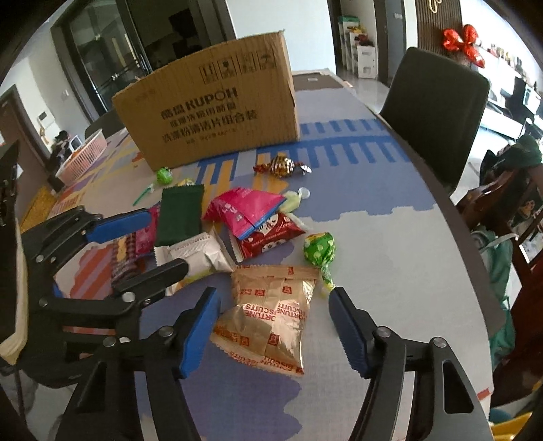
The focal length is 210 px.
Prompt: Camera-to-point column 445, row 165 range?
Response: 431 millimetres

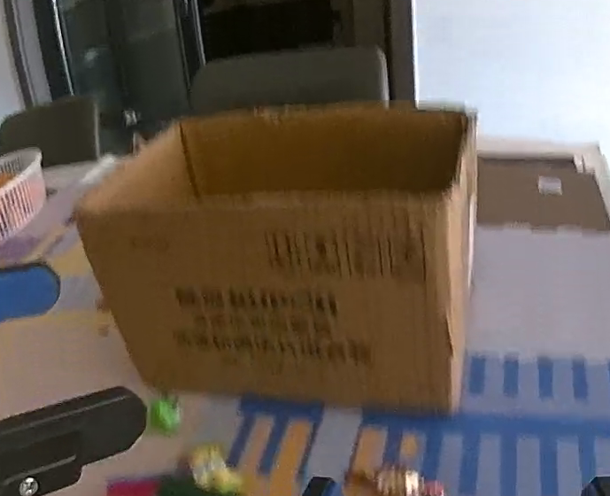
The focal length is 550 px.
Prompt: Camera-to-point column 180, row 55 range?
Response: 1800 millimetres

